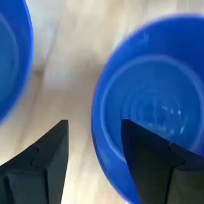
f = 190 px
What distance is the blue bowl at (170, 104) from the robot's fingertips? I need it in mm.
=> roughly 74 mm
